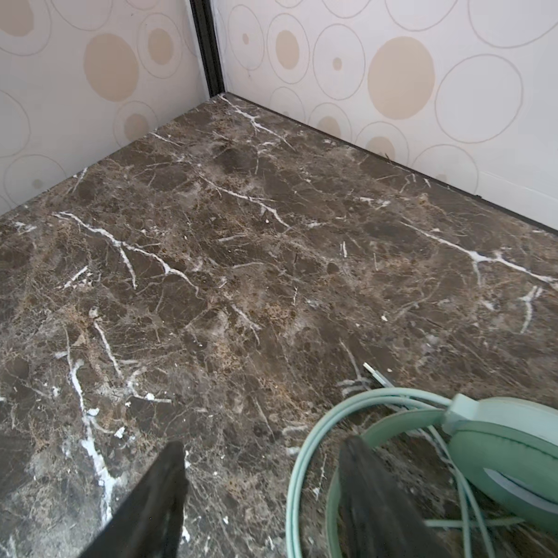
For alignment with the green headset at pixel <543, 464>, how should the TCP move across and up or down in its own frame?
0.166 metres right and 0.089 metres down
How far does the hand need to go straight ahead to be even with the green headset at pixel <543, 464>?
0.054 metres
